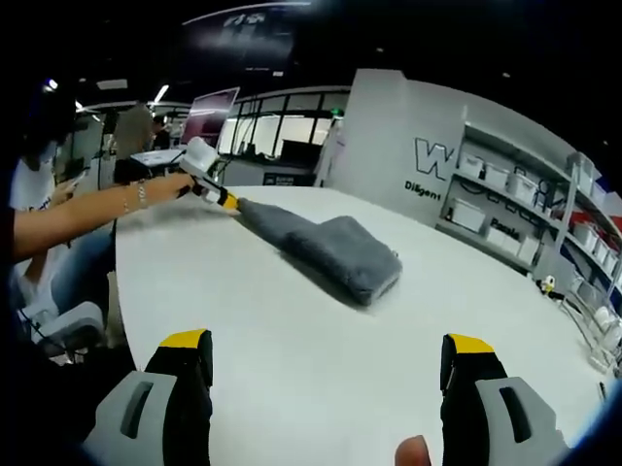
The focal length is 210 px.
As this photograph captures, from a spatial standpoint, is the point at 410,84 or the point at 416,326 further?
the point at 410,84

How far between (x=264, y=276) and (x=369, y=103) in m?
3.077

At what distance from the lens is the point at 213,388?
0.120 metres

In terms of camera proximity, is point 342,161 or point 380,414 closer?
point 380,414

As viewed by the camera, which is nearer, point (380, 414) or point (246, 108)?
point (380, 414)

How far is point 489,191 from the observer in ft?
6.234

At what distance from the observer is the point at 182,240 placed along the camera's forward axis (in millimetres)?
317

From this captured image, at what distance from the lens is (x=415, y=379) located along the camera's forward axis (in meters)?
0.171

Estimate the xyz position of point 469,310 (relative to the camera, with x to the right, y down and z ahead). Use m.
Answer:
(0.298, 0.138, 0.321)

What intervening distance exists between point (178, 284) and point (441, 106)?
317.1cm

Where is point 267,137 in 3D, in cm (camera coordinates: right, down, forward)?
(-134.2, -258.4, 449.4)

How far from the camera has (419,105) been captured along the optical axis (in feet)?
7.057

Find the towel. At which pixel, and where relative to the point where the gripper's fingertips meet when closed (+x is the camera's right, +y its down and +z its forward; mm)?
(326, 248), offset (-5, -46, 197)

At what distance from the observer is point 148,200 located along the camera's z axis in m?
0.308

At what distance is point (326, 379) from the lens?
0.162m

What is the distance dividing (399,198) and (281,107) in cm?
363.1

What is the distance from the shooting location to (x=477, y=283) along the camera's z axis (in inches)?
17.84

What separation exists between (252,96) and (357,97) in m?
3.478
